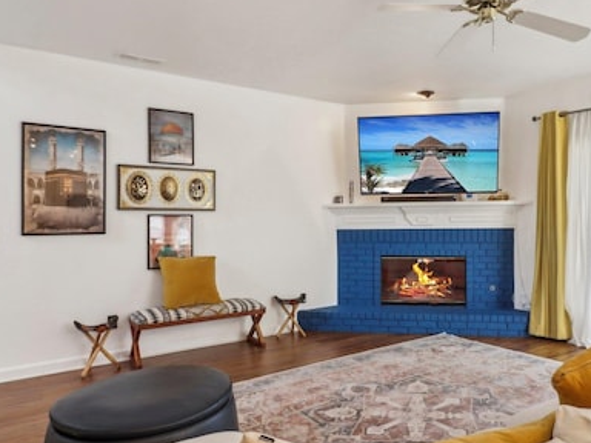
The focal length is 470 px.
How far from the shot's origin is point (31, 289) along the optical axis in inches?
156

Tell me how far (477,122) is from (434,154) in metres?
0.57

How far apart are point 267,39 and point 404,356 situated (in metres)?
2.76

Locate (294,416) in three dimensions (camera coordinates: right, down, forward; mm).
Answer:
(6, 1169, 2831)

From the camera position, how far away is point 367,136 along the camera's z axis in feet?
17.3

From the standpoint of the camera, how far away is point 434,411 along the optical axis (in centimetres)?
276

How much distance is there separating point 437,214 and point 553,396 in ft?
8.51

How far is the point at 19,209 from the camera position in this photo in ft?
13.0

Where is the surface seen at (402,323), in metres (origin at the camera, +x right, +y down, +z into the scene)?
(1.14, 1.08, 4.88)

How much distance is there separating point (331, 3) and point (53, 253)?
2897 millimetres

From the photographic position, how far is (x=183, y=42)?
3719 mm

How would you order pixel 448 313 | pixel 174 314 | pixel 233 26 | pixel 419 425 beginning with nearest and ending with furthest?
pixel 419 425 < pixel 233 26 < pixel 174 314 < pixel 448 313

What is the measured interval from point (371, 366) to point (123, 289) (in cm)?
224

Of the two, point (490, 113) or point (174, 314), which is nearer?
point (174, 314)

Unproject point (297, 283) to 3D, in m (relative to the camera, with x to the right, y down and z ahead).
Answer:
(0.05, 0.70, 5.28)

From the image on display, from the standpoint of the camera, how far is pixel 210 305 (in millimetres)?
4347

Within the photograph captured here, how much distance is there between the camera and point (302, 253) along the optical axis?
533cm

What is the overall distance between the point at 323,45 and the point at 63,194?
241 cm

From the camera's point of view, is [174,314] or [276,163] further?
[276,163]

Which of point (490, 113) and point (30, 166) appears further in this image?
point (490, 113)

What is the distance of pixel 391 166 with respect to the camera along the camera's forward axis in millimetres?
5225

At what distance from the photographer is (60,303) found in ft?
13.4

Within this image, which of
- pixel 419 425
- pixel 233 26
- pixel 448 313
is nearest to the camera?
pixel 419 425
